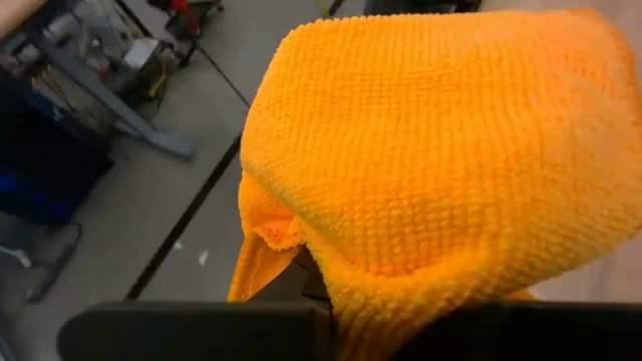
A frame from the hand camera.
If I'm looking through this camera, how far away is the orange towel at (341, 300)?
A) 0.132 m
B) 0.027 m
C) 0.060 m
C)
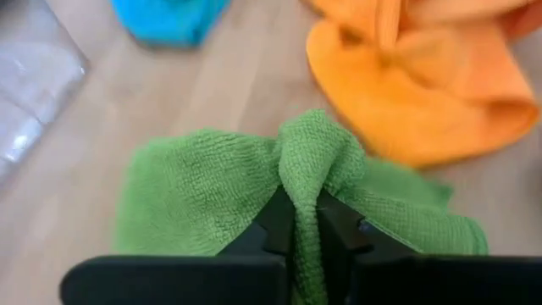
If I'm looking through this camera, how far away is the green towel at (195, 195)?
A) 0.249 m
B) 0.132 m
B)
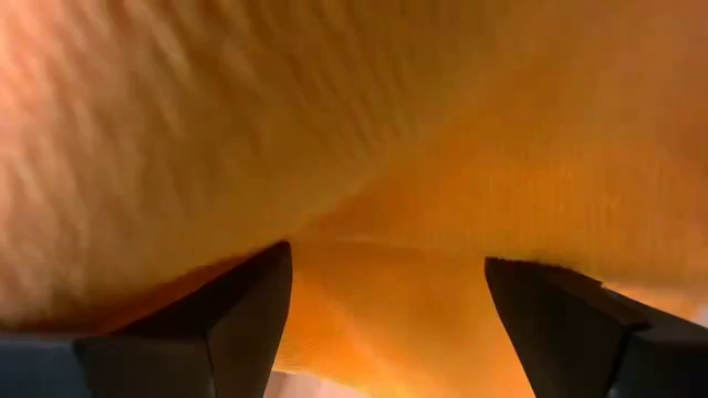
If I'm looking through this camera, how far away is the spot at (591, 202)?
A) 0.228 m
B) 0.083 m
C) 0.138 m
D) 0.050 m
B)
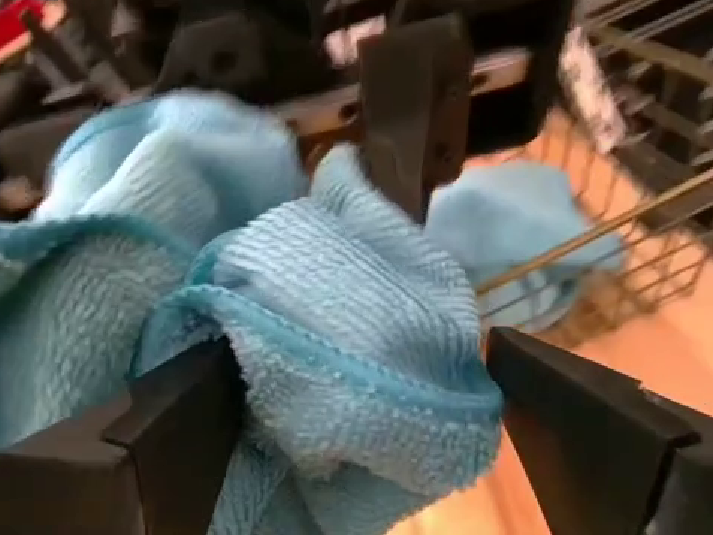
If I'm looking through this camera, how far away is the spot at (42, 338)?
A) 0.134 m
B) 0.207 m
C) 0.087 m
C)
